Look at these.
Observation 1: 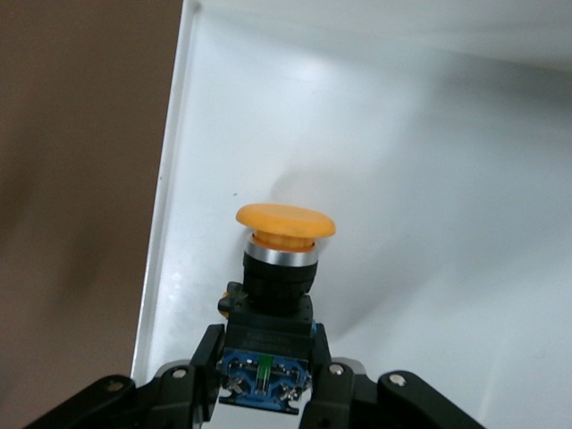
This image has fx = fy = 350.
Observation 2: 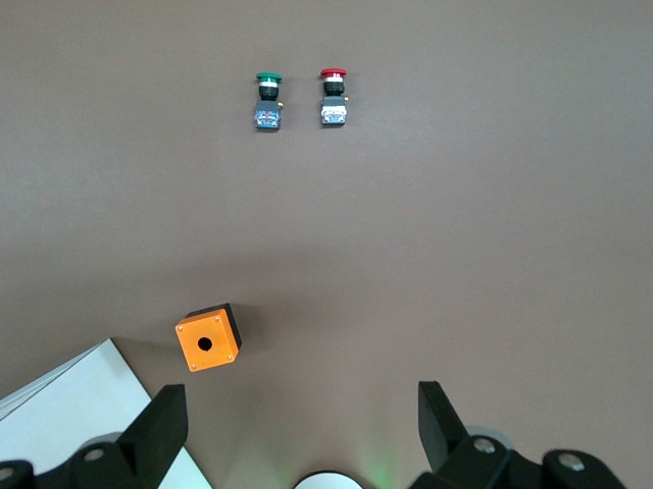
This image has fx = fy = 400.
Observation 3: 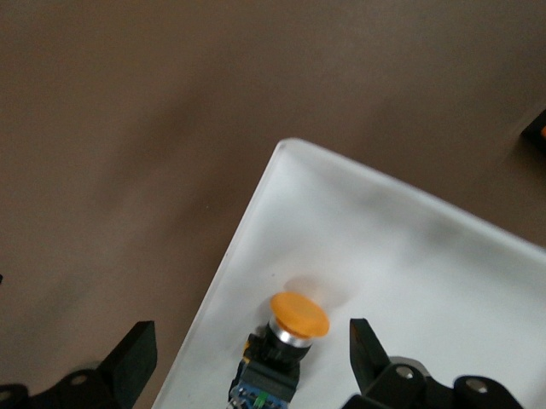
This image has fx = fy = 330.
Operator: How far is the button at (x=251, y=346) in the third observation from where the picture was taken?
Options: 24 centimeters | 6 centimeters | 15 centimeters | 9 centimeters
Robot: 24 centimeters
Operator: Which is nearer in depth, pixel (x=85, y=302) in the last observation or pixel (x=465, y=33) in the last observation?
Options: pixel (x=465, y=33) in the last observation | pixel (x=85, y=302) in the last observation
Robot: pixel (x=465, y=33) in the last observation
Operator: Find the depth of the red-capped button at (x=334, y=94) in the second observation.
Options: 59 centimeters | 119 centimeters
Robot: 59 centimeters
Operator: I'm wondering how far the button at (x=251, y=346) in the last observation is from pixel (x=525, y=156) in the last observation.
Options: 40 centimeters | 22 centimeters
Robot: 40 centimeters
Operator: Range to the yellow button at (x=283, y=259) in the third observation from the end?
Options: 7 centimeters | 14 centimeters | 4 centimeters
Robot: 14 centimeters
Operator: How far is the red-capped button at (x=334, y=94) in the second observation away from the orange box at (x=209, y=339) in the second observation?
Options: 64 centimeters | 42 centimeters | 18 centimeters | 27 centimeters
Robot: 42 centimeters
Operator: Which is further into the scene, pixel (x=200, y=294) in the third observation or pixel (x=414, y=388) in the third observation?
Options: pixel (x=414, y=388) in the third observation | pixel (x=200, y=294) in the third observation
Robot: pixel (x=200, y=294) in the third observation
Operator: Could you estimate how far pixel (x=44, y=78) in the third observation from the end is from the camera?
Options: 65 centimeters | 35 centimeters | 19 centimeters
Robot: 19 centimeters
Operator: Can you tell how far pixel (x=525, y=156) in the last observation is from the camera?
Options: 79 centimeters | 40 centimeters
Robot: 40 centimeters
